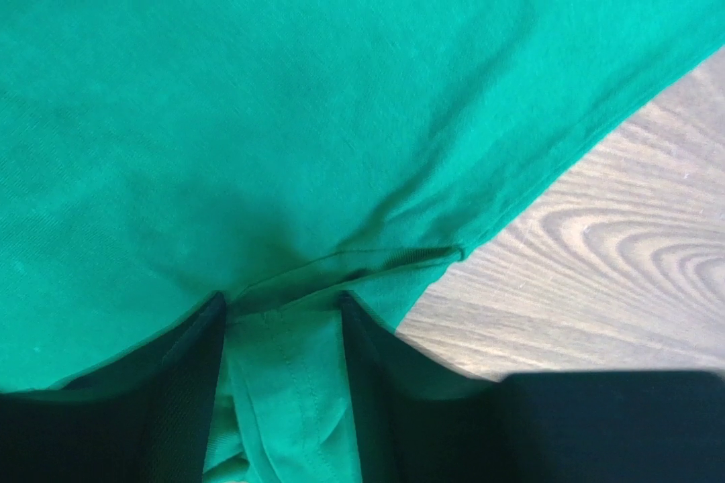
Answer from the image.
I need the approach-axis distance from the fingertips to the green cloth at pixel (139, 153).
about 2.6 cm
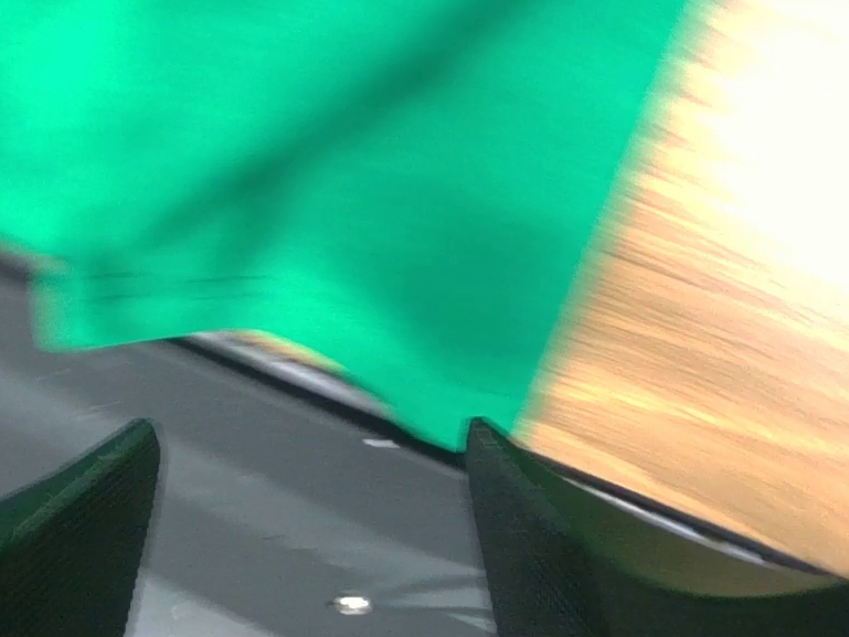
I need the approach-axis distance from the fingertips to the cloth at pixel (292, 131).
about 6.9 cm
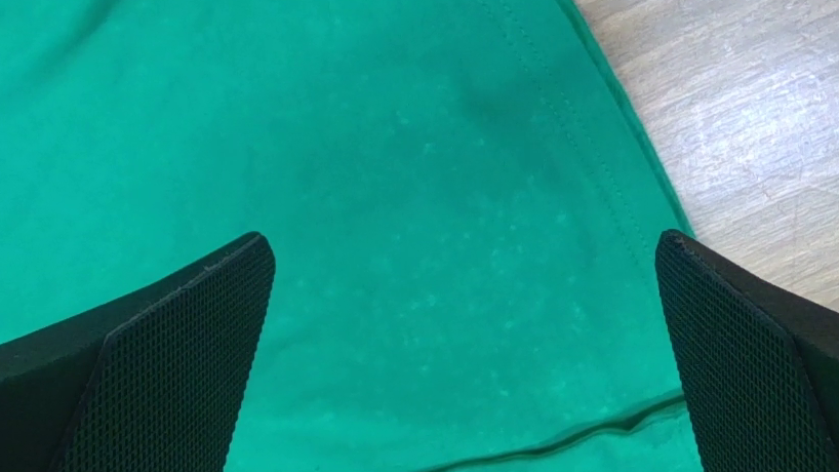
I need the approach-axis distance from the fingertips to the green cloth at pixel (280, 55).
about 9.8 cm
